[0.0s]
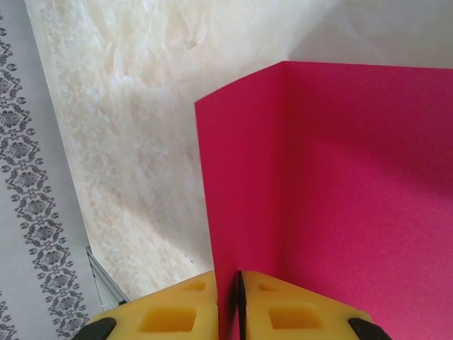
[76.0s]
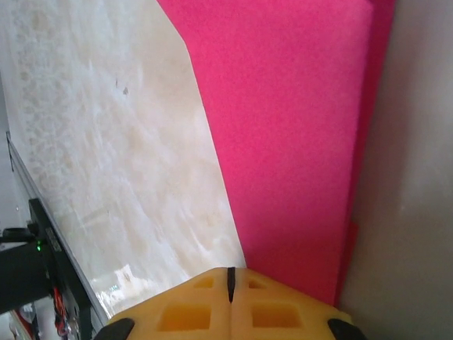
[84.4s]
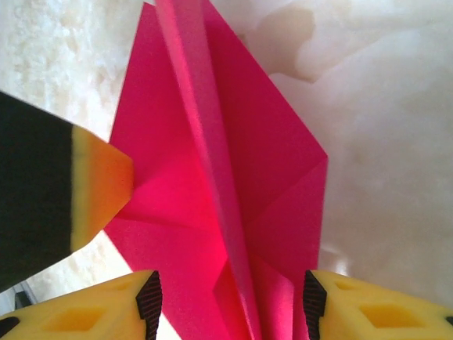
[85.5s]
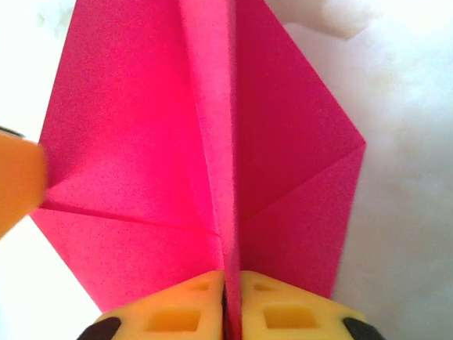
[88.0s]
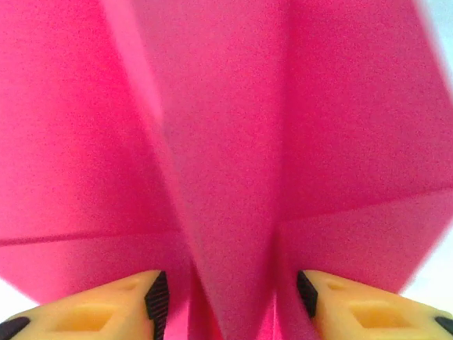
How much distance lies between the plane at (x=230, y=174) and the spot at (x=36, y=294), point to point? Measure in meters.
The actual distance between the plane at (x=230, y=174) and the spot at (x=36, y=294) is close to 0.060 m.
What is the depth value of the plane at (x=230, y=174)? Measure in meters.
The camera sees the plane at (x=230, y=174) at a depth of 0.073 m.
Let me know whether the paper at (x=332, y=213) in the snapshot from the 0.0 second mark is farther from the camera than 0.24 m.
nope
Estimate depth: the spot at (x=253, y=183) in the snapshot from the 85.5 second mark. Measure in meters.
The camera sees the spot at (x=253, y=183) in the snapshot from the 85.5 second mark at a depth of 0.086 m.
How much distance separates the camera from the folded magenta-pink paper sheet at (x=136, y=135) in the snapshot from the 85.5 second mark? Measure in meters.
The distance between the lens and the folded magenta-pink paper sheet at (x=136, y=135) in the snapshot from the 85.5 second mark is 0.098 m.
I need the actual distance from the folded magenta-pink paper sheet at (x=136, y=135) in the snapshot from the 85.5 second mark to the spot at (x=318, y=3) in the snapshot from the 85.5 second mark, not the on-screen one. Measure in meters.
The actual distance between the folded magenta-pink paper sheet at (x=136, y=135) in the snapshot from the 85.5 second mark and the spot at (x=318, y=3) in the snapshot from the 85.5 second mark is close to 0.064 m.
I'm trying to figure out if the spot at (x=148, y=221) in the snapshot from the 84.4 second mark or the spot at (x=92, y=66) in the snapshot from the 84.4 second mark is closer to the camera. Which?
When the spot at (x=148, y=221) in the snapshot from the 84.4 second mark and the spot at (x=92, y=66) in the snapshot from the 84.4 second mark are compared by distance to the camera, the closer is the spot at (x=148, y=221) in the snapshot from the 84.4 second mark.
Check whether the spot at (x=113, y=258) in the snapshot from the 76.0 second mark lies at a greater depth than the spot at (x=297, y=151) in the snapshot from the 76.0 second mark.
yep
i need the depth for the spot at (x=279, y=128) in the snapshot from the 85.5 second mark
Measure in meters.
The image puts the spot at (x=279, y=128) in the snapshot from the 85.5 second mark at a depth of 0.082 m.
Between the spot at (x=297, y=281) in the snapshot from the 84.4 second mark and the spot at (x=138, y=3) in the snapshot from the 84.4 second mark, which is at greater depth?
From the camera's viewpoint, the farther of the spot at (x=297, y=281) in the snapshot from the 84.4 second mark and the spot at (x=138, y=3) in the snapshot from the 84.4 second mark is the spot at (x=138, y=3) in the snapshot from the 84.4 second mark.
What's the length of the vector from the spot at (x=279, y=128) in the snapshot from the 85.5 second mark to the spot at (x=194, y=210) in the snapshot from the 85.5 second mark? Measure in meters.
In the real scene, the spot at (x=279, y=128) in the snapshot from the 85.5 second mark and the spot at (x=194, y=210) in the snapshot from the 85.5 second mark are separated by 0.039 m, point to point.
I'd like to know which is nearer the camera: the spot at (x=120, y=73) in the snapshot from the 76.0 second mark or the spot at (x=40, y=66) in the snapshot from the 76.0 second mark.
Of the spot at (x=120, y=73) in the snapshot from the 76.0 second mark and the spot at (x=40, y=66) in the snapshot from the 76.0 second mark, the camera is closer to the spot at (x=120, y=73) in the snapshot from the 76.0 second mark.
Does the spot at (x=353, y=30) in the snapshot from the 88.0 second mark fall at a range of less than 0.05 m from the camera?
nope
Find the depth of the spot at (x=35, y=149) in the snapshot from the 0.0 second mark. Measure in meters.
The spot at (x=35, y=149) in the snapshot from the 0.0 second mark has a depth from the camera of 0.602 m.
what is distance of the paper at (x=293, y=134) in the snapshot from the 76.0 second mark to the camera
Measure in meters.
Judging by eye, the paper at (x=293, y=134) in the snapshot from the 76.0 second mark is 0.067 m from the camera.
